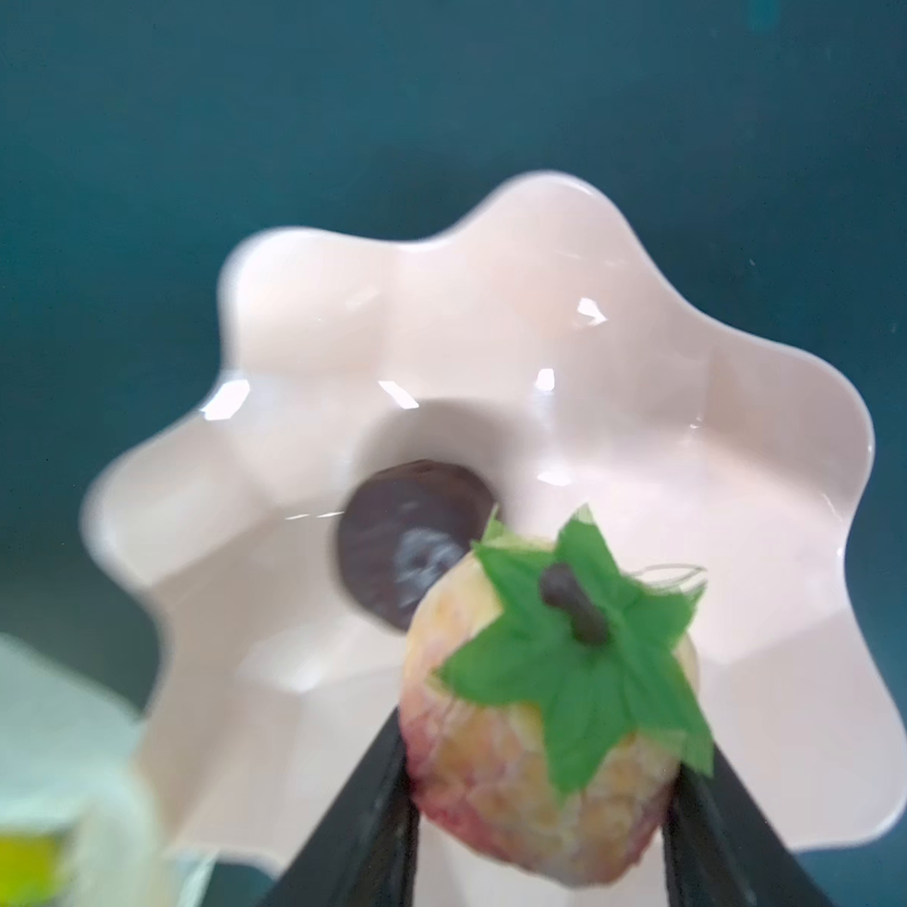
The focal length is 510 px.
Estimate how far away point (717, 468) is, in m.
0.178
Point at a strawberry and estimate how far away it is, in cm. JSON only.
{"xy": [552, 725], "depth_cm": 6.5}
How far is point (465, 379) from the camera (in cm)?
20.3
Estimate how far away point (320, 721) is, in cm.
19.9
